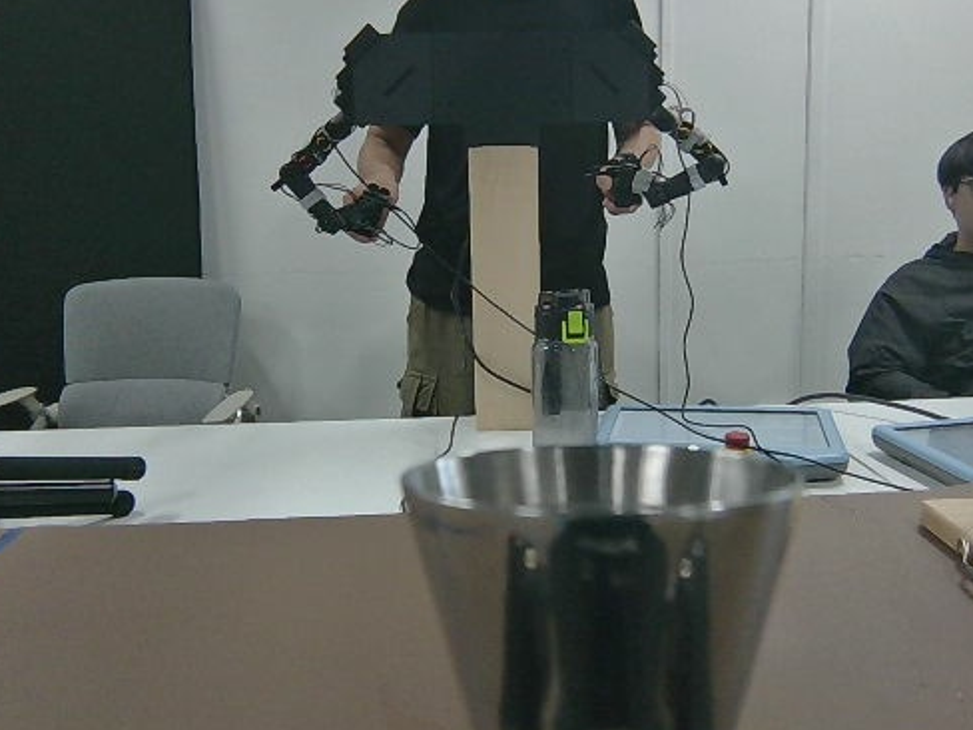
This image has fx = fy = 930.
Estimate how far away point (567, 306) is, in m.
0.93
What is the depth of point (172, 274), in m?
2.42
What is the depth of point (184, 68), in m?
2.38
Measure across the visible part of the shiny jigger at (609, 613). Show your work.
Actual size: about 9.0 cm
Edges: (439, 613), (764, 613)
Apparent size = 764 - 439 = 325 px
